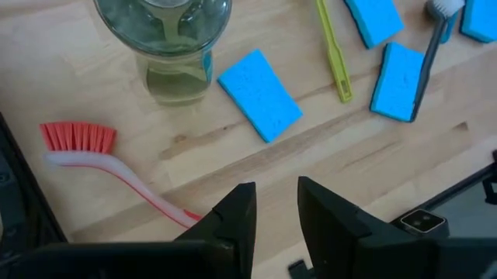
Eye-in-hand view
(1) Okay, and how long is the light-blue sponge located at (x=249, y=80)?
A) 10 centimeters
B) 7 centimeters
C) 15 centimeters
Solution: A
(2) How wide should I open the fingers to get around the light-blue sponge located at (x=249, y=80)?
A) 6 centimeters
B) 10 centimeters
Solution: A
(3) Need the closer of the red brush and the light-blue sponge located at (x=249, y=80) to the camera.
A) the red brush
B) the light-blue sponge
Solution: A
